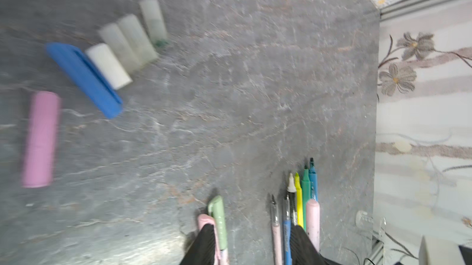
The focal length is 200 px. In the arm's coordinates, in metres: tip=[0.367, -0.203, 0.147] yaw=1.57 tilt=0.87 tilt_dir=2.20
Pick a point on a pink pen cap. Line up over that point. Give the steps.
Pink pen cap: pixel (45, 107)
Where the gripper would land: (154, 177)
Error right in the picture ≈ -0.072 m
Error up in the picture ≈ 0.058 m
Picture right, in the arm's axes = (cos(yaw), sin(yaw)) = (cos(1.57), sin(1.57)) = (0.001, 1.000)
Picture up, in the arm's axes = (-sin(yaw), cos(yaw)) = (-1.000, 0.001)
Move = error right × picture right + error up × picture up = -0.072 × (0.001, 1.000) + 0.058 × (-1.000, 0.001) = (-0.058, -0.072) m
New position = tip + move = (0.367, -0.203) + (-0.058, -0.072) = (0.309, -0.275) m
Distance to move = √((-0.058)² + (-0.072)²) = 0.092 m
Already lined up (within 0.02 m)? 0.092 ≥ 0.02, so no
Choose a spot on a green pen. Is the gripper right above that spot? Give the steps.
Green pen: pixel (306, 183)
Where the gripper would land: (154, 177)
Error right in the picture ≈ 0.240 m
Error up in the picture ≈ -0.052 m
Picture right, in the arm's axes = (cos(yaw), sin(yaw)) = (cos(1.57), sin(1.57)) = (0.001, 1.000)
Picture up, in the arm's axes = (-sin(yaw), cos(yaw)) = (-1.000, 0.001)
Move = error right × picture right + error up × picture up = 0.240 × (0.001, 1.000) + (-0.052) × (-1.000, 0.001) = (0.052, 0.240) m
New position = tip + move = (0.367, -0.203) + (0.052, 0.240) = (0.419, 0.037) m
Distance to move = √(0.052² + 0.240²) = 0.246 m
Lined up (within 0.02 m)? 0.246 ≥ 0.02, so no
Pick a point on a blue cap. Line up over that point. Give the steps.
Blue cap: pixel (71, 58)
Where the gripper would land: (154, 177)
Error right in the picture ≈ -0.059 m
Error up in the picture ≈ 0.091 m
Picture right, in the arm's axes = (cos(yaw), sin(yaw)) = (cos(1.57), sin(1.57)) = (0.001, 1.000)
Picture up, in the arm's axes = (-sin(yaw), cos(yaw)) = (-1.000, 0.001)
Move = error right × picture right + error up × picture up = -0.059 × (0.001, 1.000) + 0.091 × (-1.000, 0.001) = (-0.091, -0.059) m
New position = tip + move = (0.367, -0.203) + (-0.091, -0.059) = (0.276, -0.262) m
Distance to move = √((-0.091)² + (-0.059)²) = 0.108 m
Already lined up (within 0.02 m)? 0.108 ≥ 0.02, so no
